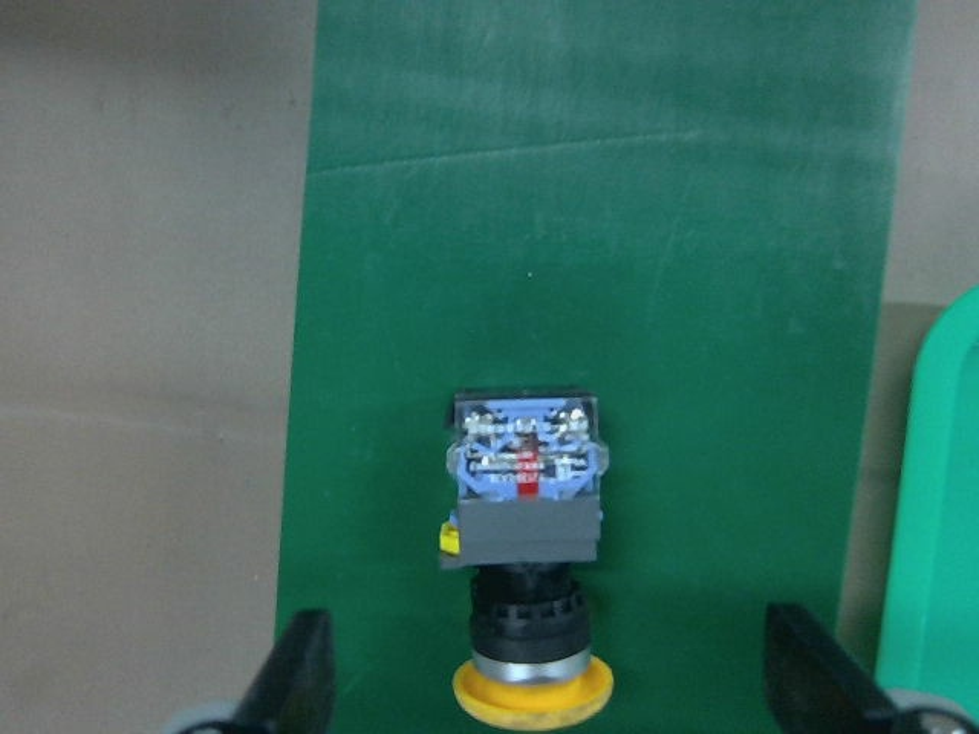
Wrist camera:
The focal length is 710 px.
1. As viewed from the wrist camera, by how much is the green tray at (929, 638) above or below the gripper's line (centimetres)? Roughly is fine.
4 centimeters down.
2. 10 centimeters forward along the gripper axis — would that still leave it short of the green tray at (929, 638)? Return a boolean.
False
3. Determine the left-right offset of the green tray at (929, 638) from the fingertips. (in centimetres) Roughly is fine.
13 centimeters right.
